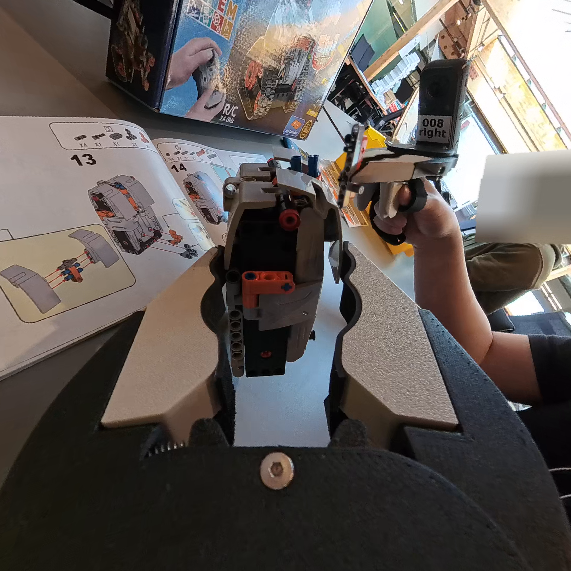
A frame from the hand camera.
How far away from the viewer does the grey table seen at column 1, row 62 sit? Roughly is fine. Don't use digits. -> sixteen centimetres
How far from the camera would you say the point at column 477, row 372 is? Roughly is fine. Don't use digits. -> seven centimetres
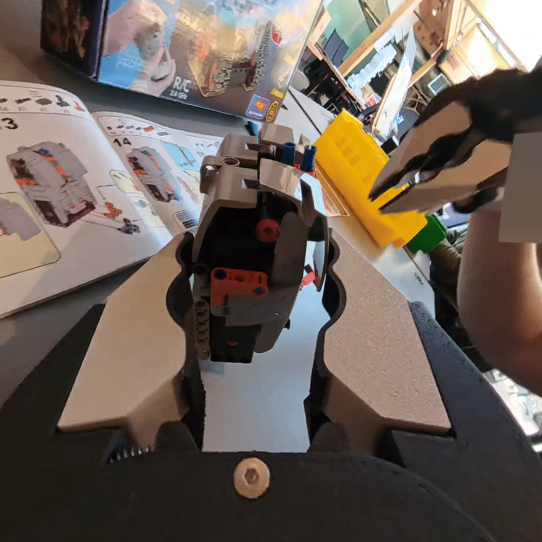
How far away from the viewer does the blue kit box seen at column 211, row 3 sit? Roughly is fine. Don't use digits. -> twenty-five centimetres
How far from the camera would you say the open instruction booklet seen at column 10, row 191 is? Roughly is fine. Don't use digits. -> fourteen centimetres
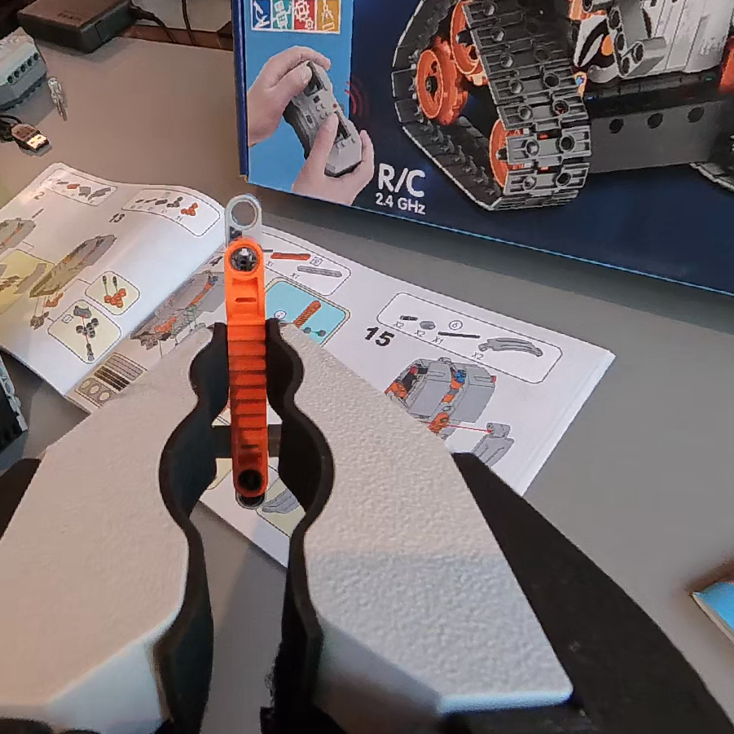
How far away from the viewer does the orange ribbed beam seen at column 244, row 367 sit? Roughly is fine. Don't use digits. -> thirteen centimetres
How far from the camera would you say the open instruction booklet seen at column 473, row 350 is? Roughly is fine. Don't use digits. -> twenty-six centimetres
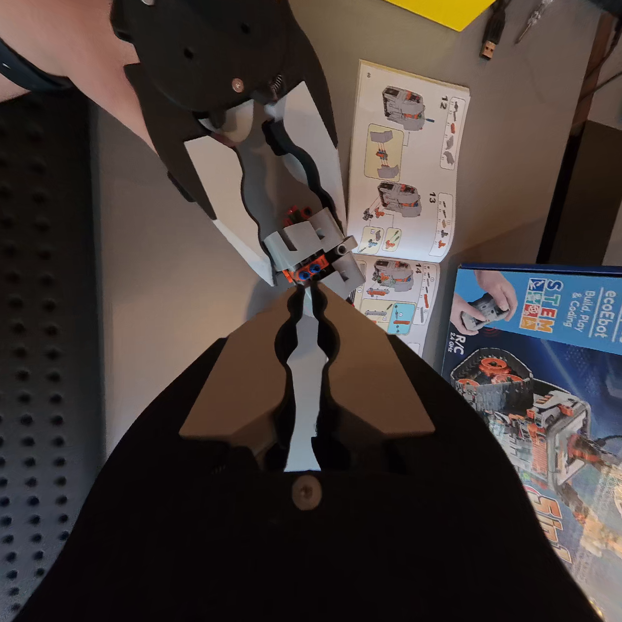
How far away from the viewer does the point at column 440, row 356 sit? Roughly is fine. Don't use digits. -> thirty-four centimetres
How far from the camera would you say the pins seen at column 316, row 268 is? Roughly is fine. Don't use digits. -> seventeen centimetres
